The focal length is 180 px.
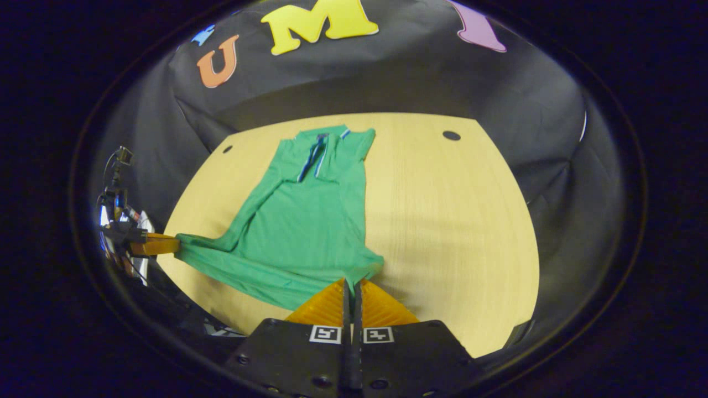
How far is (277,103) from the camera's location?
0.509 m

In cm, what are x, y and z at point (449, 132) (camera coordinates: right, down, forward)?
(28.3, -24.2, 43.7)

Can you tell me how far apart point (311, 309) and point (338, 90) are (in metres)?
0.605

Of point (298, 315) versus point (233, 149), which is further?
point (233, 149)

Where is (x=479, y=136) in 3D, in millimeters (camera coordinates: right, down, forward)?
(391, -237, 415)

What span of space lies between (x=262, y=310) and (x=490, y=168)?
23.27 inches

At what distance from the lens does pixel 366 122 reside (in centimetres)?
51.4

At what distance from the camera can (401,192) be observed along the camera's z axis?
1.079ft

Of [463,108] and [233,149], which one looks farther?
[233,149]

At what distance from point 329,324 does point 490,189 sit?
399 mm

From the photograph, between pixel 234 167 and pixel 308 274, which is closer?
pixel 308 274

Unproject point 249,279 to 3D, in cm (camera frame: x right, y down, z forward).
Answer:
(-17.8, 14.6, 23.5)

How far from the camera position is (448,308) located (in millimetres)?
192

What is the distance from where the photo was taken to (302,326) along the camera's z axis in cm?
6.3

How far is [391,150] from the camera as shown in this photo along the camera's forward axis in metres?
0.411

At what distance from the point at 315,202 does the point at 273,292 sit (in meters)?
0.203

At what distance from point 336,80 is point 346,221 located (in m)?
0.476

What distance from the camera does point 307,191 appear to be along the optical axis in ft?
1.172

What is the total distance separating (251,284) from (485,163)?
582mm

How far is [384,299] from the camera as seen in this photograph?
103mm

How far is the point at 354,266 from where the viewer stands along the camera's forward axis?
0.254m

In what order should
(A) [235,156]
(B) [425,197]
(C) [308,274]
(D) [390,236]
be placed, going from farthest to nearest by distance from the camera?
(A) [235,156]
(B) [425,197]
(D) [390,236]
(C) [308,274]

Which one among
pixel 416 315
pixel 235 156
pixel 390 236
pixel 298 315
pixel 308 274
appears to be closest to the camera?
pixel 298 315
